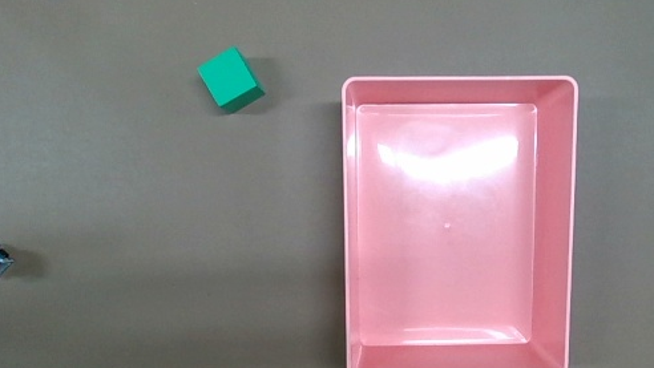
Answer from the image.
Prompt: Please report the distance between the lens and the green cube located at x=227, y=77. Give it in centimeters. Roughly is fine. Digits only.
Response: 57

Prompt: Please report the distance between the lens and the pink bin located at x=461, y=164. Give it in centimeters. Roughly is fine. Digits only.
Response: 63

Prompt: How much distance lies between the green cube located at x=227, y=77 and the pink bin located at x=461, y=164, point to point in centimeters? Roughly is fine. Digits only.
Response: 29

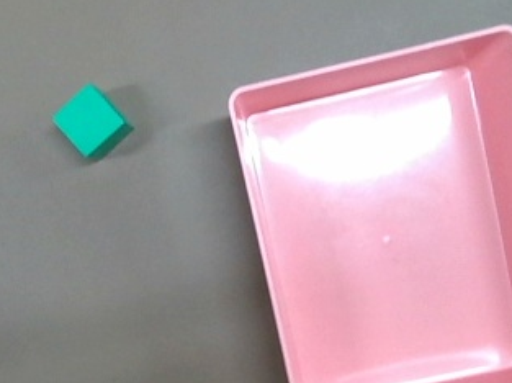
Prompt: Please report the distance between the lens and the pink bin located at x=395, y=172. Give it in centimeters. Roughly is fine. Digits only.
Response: 61

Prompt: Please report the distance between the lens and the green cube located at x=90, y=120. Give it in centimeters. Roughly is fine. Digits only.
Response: 58

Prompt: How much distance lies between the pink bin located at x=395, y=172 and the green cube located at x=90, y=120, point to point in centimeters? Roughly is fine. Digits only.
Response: 29

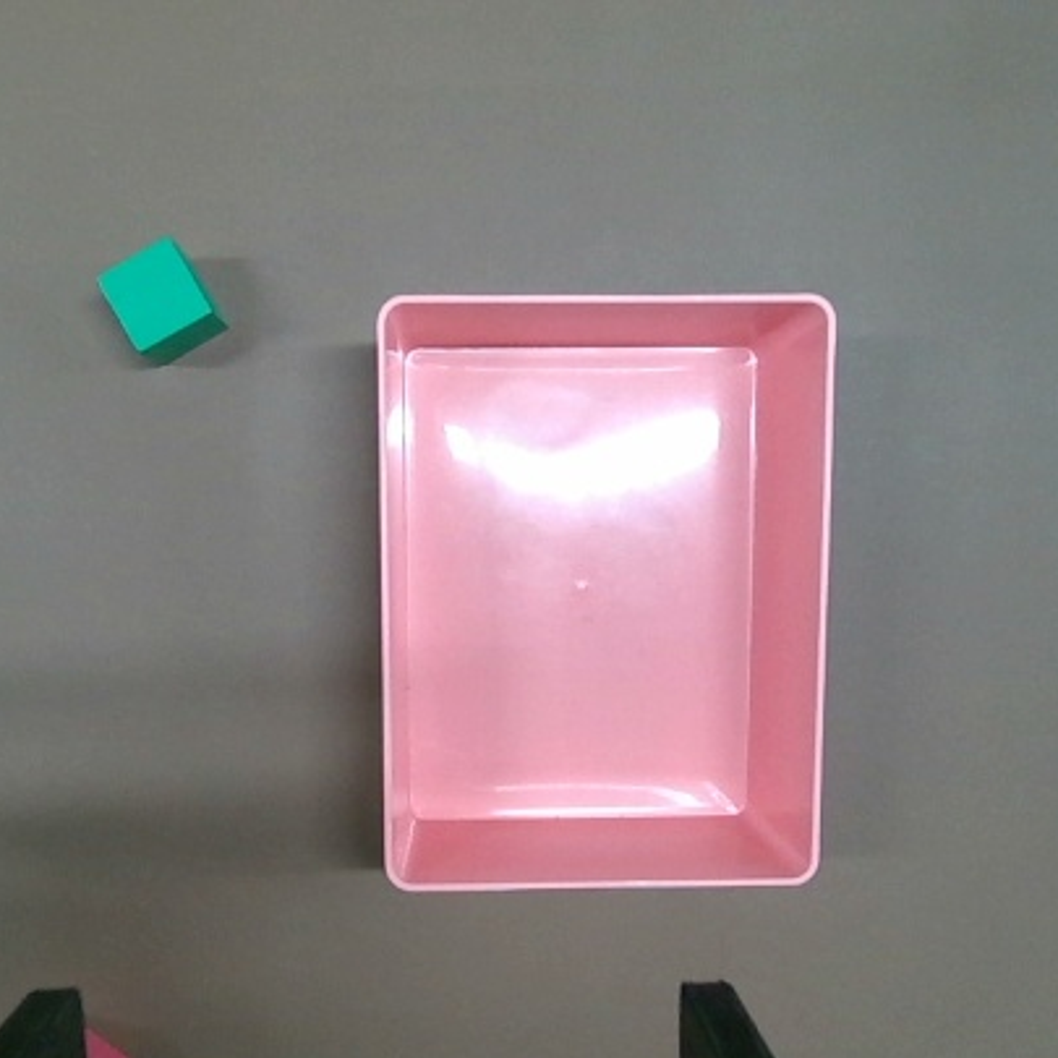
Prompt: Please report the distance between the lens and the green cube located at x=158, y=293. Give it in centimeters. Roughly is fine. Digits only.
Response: 57

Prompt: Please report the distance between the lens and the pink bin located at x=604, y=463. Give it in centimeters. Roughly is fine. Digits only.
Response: 63

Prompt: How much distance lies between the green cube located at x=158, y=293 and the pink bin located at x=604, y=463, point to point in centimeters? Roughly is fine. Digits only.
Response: 28

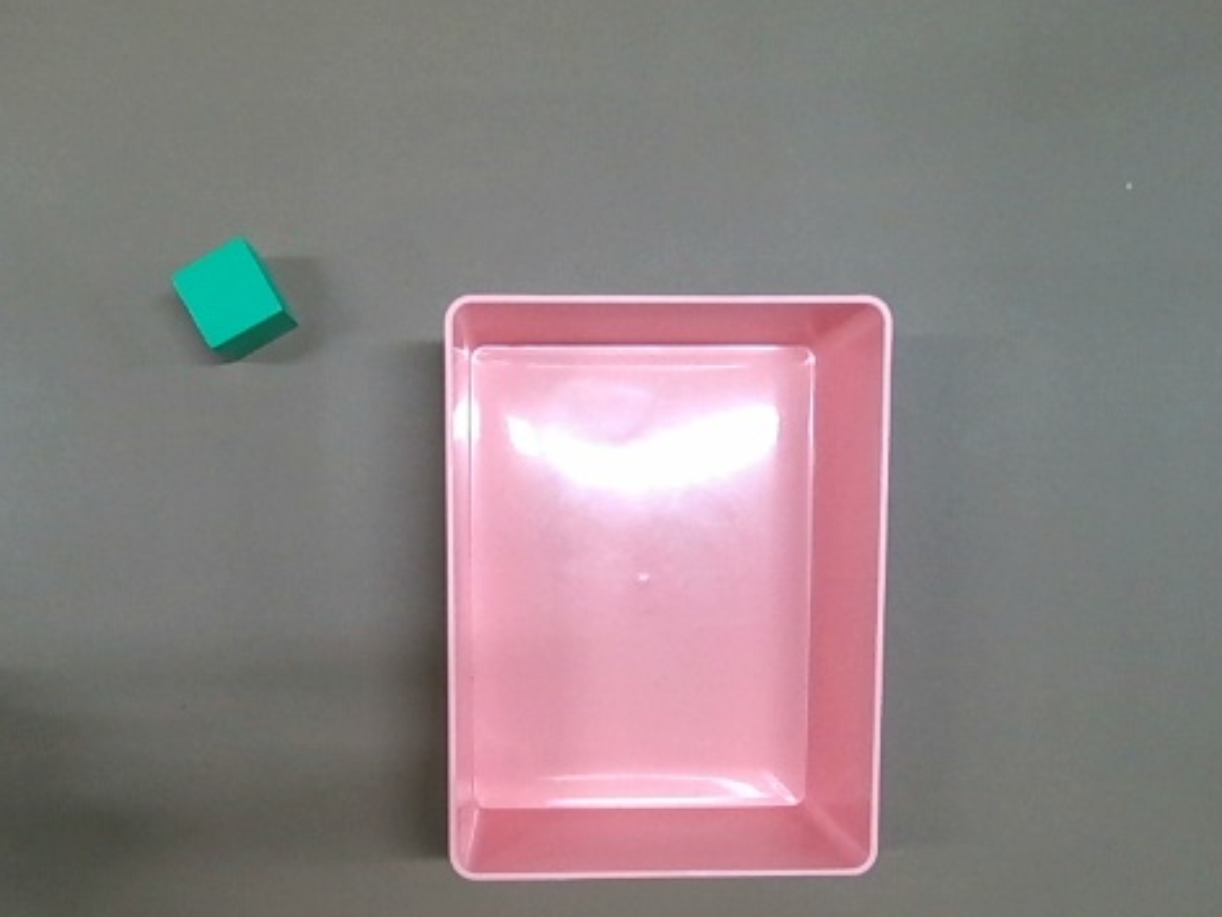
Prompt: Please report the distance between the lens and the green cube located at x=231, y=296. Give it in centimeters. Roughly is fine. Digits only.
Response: 58

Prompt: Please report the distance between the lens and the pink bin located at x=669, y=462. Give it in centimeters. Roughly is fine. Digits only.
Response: 64

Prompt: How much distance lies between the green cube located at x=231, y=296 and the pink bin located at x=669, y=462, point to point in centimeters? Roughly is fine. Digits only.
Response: 28

